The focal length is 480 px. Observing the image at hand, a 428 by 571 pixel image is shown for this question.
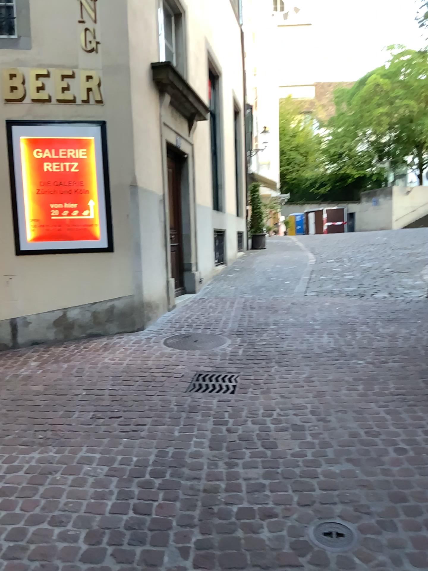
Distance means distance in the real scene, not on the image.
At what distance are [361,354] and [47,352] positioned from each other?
316 centimetres

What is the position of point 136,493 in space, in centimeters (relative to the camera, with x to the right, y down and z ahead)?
(-37, 103, 229)

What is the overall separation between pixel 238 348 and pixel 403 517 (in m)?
2.88

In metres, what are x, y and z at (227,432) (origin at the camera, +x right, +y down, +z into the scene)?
(0.09, 0.95, 2.94)

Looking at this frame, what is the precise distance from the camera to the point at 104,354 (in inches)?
189

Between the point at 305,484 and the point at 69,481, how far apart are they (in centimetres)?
117

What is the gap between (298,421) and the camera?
120 inches

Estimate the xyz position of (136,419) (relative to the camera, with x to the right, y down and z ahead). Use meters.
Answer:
(-0.51, 0.93, 3.16)

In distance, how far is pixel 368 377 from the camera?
3.75 meters

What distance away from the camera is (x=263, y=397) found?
3.52 metres

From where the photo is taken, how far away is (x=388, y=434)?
2.78m

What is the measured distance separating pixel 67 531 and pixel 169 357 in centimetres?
270

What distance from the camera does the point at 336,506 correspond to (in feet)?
7.02

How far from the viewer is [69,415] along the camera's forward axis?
3.24 meters

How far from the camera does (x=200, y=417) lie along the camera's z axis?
3.19 metres

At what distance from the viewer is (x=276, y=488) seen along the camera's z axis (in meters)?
2.31

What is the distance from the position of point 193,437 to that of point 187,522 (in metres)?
0.82
